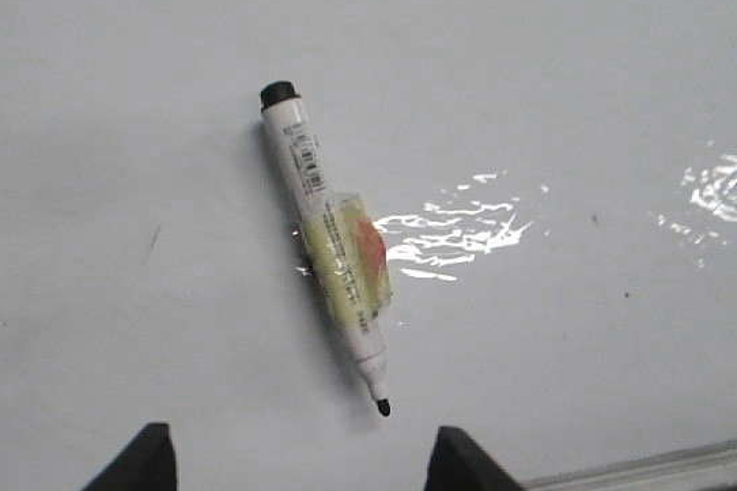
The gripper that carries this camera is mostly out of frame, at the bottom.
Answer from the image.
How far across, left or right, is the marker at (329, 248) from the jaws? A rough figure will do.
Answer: Right by 12 mm
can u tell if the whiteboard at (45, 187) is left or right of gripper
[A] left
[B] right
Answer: [A]
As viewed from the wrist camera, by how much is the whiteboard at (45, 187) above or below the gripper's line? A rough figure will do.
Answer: Up by 15 mm
